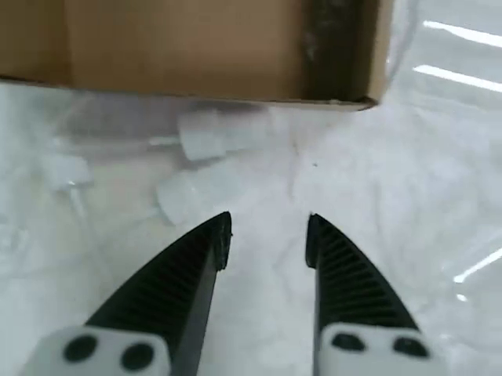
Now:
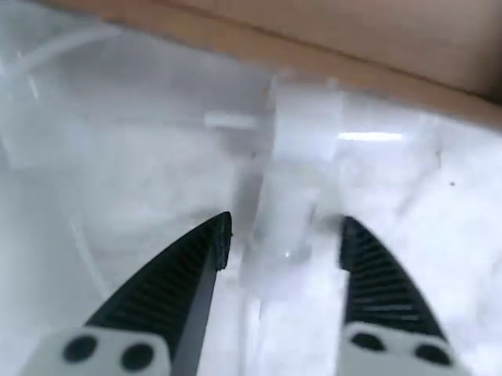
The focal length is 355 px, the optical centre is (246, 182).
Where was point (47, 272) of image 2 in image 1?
[73, 282]
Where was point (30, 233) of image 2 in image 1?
[62, 252]
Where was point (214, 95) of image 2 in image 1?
[160, 134]
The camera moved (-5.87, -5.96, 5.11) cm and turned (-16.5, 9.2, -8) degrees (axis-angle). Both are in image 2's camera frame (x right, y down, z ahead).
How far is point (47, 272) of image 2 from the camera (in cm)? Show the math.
In image 1: (73, 282)
Lens distortion: small
Without the rotation = (73, 282) rotated by (16.5, -9.2, 8) degrees = (-4, 151)
Shift in y = 151 - 272 = -121 px
Pixels from centre = 151 - 182 = -31 px
Depth = (focal length × move down - pixels from centre × move ahead) / shift = (355 × (-5.96) - (-31) × 5.11) / (-121) = (-2115.8 - (-158.41)) / (-121) = -1957.39 / (-121) = 16.2 cm
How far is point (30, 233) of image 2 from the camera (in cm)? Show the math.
In image 1: (62, 252)
Lens distortion: small
Without the rotation = (62, 252) rotated by (16.5, -9.2, 8) degrees = (-18, 118)
Shift in y = 118 - 233 = -115 px
Pixels from centre = 118 - 182 = -64 px
Depth = (focal length × move down - pixels from centre × move ahead) / shift = (355 × (-5.96) - (-64) × 5.11) / (-115) = (-2115.8 - (-327.04)) / (-115) = -1788.76 / (-115) = 15.6 cm
